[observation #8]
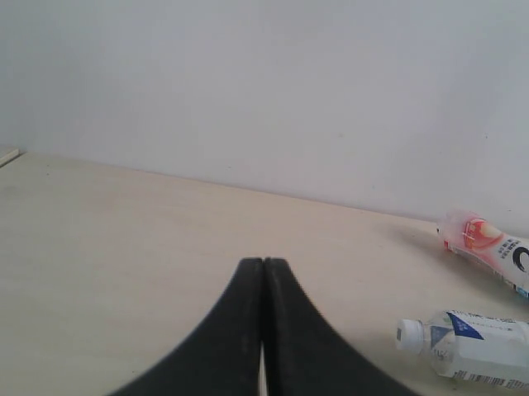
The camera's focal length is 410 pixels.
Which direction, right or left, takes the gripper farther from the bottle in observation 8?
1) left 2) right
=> 1)
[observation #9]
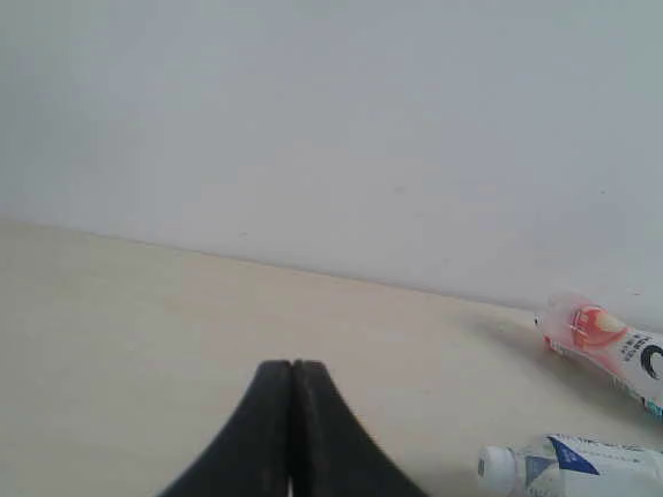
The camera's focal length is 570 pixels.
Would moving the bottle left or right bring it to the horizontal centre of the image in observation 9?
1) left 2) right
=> 1)
